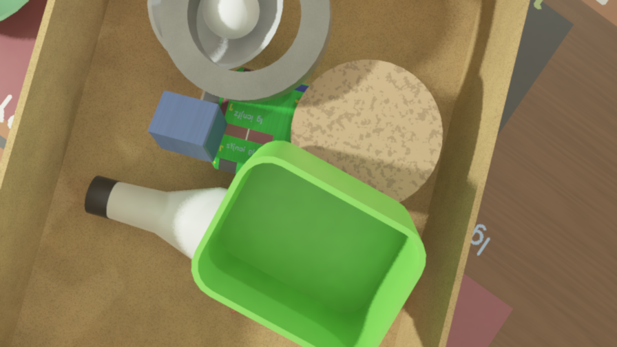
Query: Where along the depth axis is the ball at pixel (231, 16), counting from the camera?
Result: About 481 millimeters.
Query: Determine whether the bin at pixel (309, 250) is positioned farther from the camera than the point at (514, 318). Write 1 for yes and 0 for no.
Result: 0
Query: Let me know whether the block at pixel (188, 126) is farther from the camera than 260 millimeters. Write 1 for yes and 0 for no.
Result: 1
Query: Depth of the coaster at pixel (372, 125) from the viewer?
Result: About 481 millimeters.
